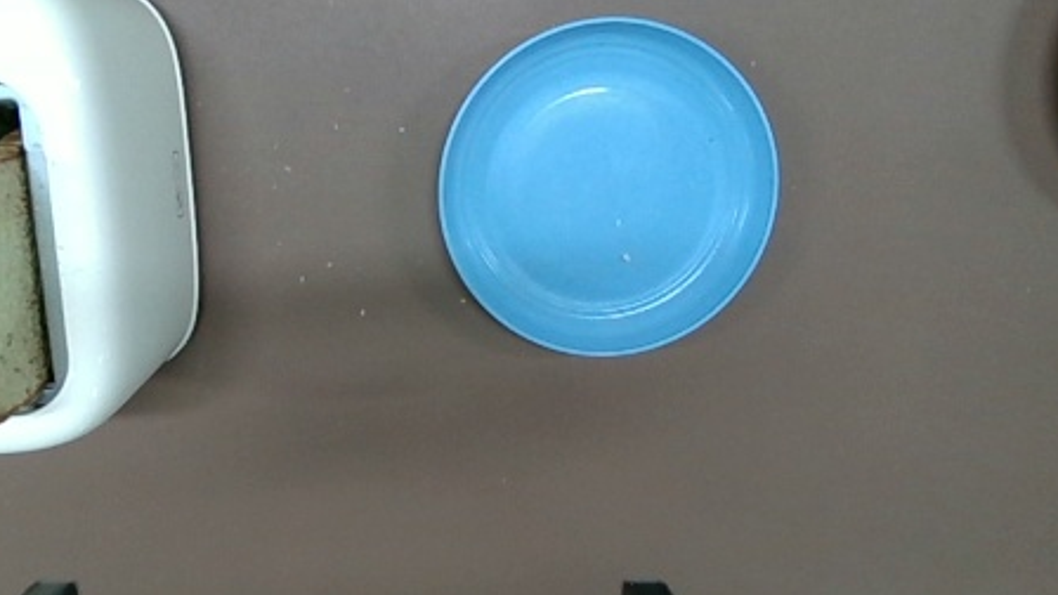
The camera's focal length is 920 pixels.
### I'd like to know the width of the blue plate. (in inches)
7.8 in

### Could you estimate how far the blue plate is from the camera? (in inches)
21.5 in

